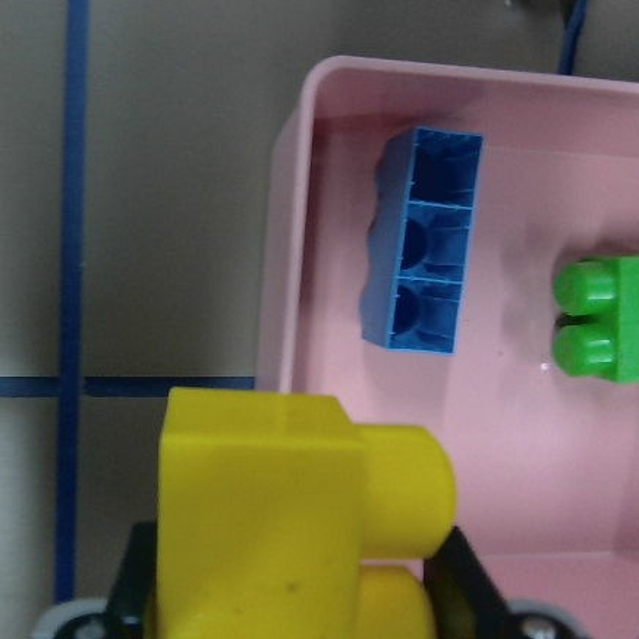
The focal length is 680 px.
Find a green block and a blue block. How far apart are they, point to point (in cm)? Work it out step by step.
Green block: pixel (622, 305), depth ≈ 30.6 cm
Blue block: pixel (427, 173), depth ≈ 29.8 cm
Offset across the image ≈ 10.7 cm
Depth offset = 30.6 - 29.8 = 0.8 cm
Total distance = √(offset across the image² + depth offset²) = √(10.7² + 0.8²) = 10.7 cm
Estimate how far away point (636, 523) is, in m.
0.365
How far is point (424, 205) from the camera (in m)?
0.285
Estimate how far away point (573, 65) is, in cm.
33.1
